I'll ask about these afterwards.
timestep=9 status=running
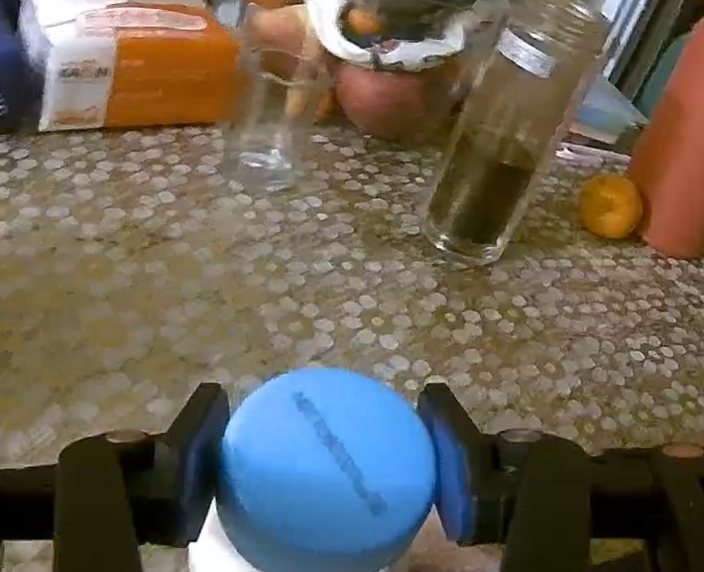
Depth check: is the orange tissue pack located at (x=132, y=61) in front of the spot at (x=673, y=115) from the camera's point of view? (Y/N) Y
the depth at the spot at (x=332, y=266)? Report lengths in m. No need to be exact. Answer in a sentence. The estimated depth of the spot at (x=332, y=266) from the camera is 0.43 m.
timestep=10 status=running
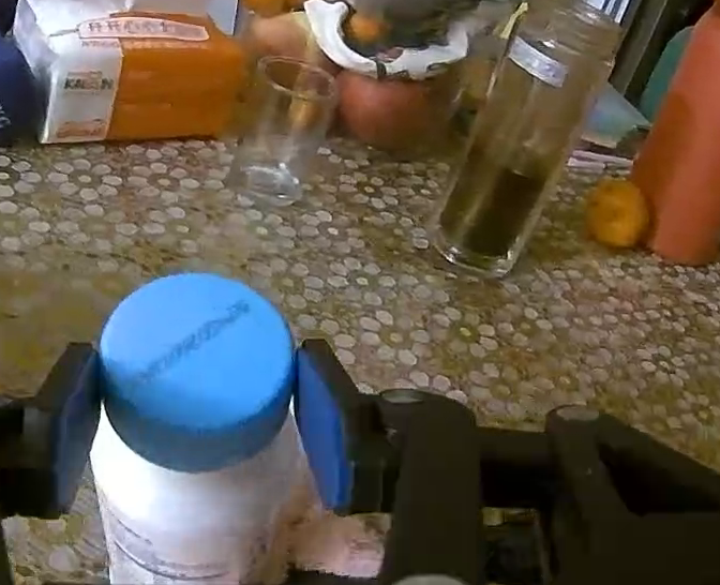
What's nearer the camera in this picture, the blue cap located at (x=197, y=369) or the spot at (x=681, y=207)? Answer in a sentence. Comparing the blue cap located at (x=197, y=369) and the spot at (x=681, y=207), the smaller distance from the camera belongs to the blue cap located at (x=197, y=369).
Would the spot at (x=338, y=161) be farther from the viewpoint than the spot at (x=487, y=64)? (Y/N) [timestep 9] Y
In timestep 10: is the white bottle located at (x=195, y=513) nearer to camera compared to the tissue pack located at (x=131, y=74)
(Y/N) Y
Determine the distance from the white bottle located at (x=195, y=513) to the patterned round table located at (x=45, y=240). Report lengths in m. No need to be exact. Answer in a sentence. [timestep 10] The segment joining the white bottle located at (x=195, y=513) and the patterned round table located at (x=45, y=240) has a length of 0.29 m.
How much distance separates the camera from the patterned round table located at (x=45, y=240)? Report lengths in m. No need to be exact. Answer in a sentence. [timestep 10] The patterned round table located at (x=45, y=240) appears at a camera distance of 0.40 m.
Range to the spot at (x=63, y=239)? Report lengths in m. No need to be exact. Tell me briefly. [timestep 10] The depth of the spot at (x=63, y=239) is 0.40 m.
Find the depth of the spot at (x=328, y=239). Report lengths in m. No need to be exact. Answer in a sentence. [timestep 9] The range from the camera to the spot at (x=328, y=239) is 0.45 m.
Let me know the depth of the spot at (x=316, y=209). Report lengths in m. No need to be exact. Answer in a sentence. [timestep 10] Along the camera's viewing axis, the spot at (x=316, y=209) is 0.51 m out.
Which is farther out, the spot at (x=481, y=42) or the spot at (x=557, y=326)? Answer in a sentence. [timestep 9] When the spot at (x=481, y=42) and the spot at (x=557, y=326) are compared by camera distance, the farther is the spot at (x=481, y=42).
